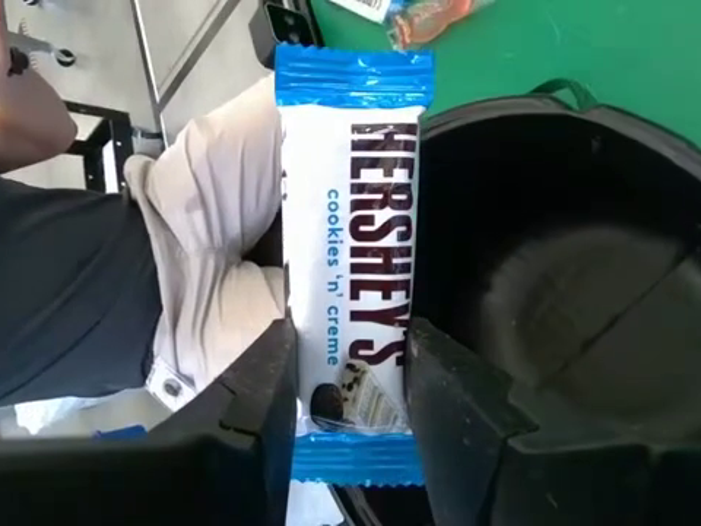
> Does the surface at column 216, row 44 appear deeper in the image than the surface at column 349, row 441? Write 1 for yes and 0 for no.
1
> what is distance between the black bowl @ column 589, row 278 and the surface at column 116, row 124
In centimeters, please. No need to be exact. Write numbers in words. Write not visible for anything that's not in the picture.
two hundred forty-nine centimetres
